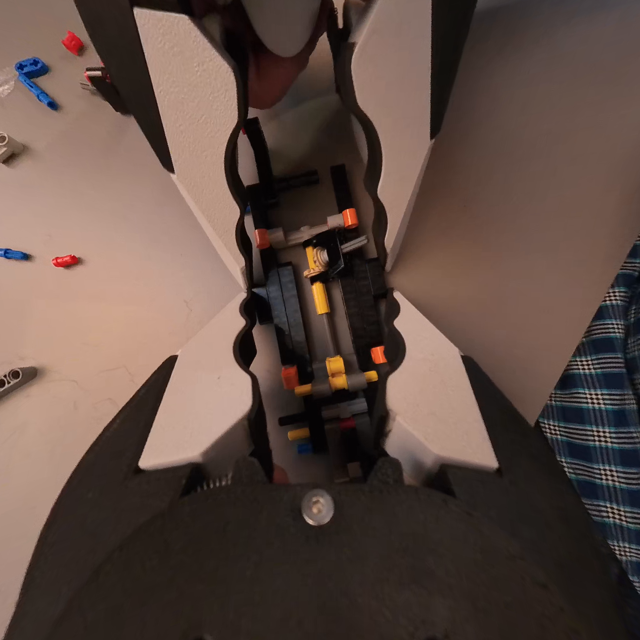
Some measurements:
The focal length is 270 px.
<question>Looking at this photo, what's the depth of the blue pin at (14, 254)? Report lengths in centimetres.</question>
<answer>14.6 centimeters or so.</answer>
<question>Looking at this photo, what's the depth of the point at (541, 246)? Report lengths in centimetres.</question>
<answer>15.9 centimeters or so.</answer>
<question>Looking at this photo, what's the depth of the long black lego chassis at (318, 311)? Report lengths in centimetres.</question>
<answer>14.4 centimeters or so.</answer>
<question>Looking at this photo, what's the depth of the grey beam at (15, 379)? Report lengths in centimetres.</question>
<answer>13.9 centimeters or so.</answer>
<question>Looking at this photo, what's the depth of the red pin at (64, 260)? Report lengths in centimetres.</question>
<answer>14.6 centimeters or so.</answer>
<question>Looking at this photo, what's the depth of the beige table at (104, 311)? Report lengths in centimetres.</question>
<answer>15.0 centimeters or so.</answer>
